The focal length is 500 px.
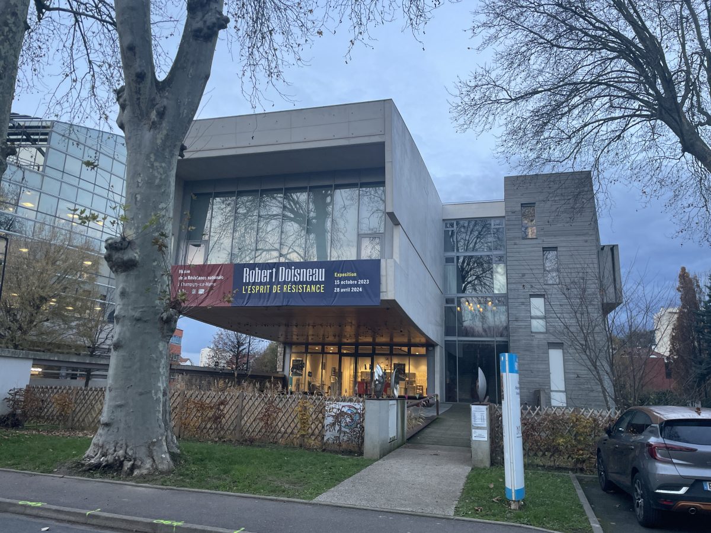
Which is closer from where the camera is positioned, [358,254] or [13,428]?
[13,428]

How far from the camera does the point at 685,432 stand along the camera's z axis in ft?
21.9

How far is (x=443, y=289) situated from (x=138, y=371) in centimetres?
2384

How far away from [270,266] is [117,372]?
1100 centimetres

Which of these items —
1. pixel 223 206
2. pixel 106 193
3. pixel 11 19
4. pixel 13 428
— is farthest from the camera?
pixel 106 193

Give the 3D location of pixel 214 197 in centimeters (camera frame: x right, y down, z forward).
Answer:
(-669, -327, 2359)

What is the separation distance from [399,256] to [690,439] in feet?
41.8

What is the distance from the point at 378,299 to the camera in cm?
1762

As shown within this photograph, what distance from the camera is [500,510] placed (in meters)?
6.93

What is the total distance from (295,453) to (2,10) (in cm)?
970

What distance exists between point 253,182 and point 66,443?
14452 millimetres

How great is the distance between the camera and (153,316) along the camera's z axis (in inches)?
348

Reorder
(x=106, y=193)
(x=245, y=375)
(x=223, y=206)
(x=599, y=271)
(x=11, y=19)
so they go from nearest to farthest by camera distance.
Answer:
(x=11, y=19), (x=599, y=271), (x=223, y=206), (x=245, y=375), (x=106, y=193)

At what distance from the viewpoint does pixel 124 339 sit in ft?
28.2

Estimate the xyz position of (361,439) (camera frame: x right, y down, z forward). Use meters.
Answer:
(0.15, 4.05, 11.68)

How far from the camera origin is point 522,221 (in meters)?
27.6

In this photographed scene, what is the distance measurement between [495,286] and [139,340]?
24.1 m

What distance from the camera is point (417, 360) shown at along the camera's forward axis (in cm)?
2938

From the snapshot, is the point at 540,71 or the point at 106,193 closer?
the point at 540,71

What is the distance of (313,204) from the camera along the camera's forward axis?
2191 cm

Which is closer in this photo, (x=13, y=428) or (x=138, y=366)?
(x=138, y=366)

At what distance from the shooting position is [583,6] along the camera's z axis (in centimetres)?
1212

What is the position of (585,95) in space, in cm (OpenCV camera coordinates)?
(620, -463, 1345)
